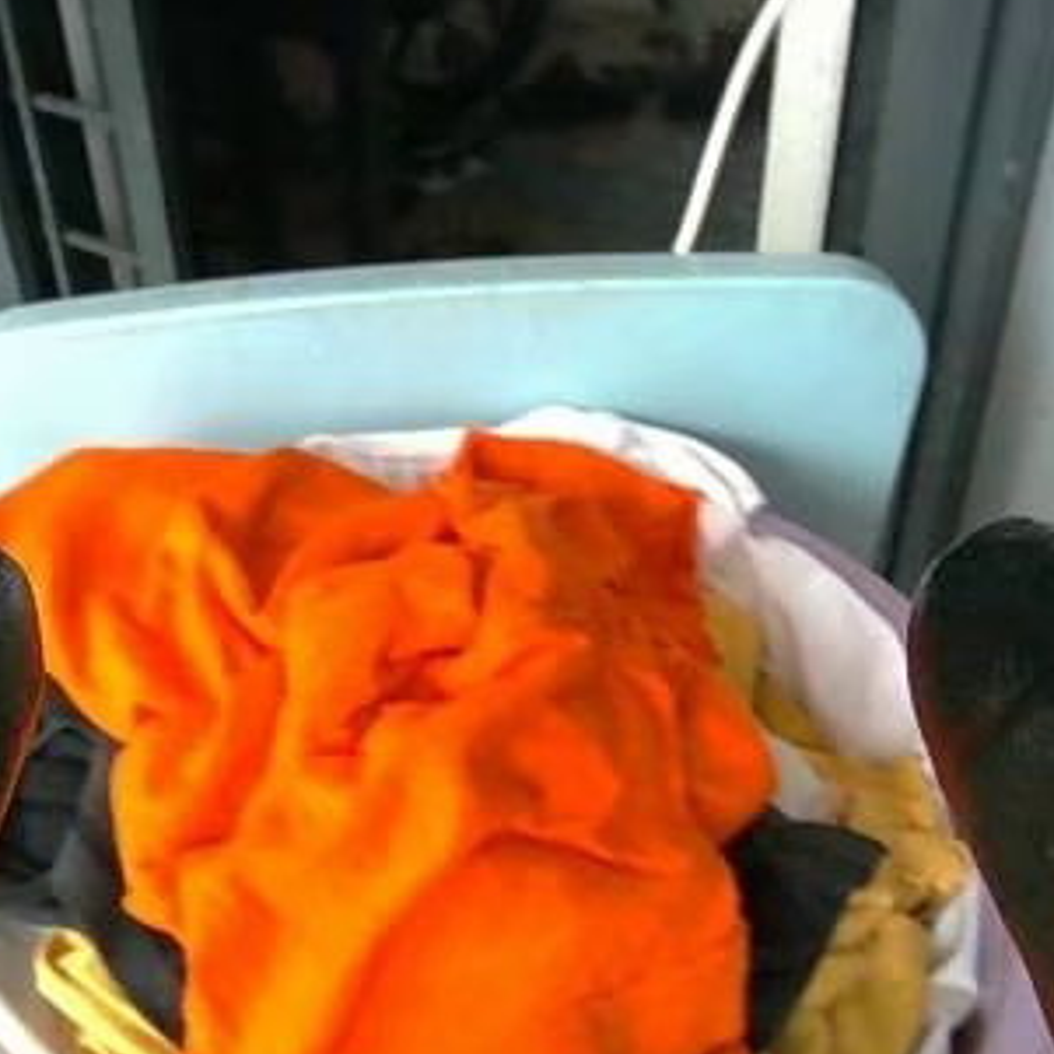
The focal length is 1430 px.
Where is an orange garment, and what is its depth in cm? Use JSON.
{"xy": [439, 768], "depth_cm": 31.0}
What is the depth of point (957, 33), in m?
0.766
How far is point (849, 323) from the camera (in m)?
0.535
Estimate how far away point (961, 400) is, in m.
0.899
